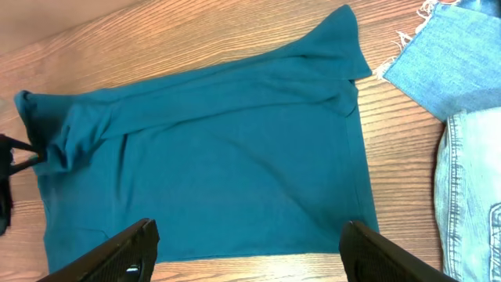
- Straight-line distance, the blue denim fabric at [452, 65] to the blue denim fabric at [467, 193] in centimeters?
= 17.0
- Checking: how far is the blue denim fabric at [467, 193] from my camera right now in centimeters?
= 30.8
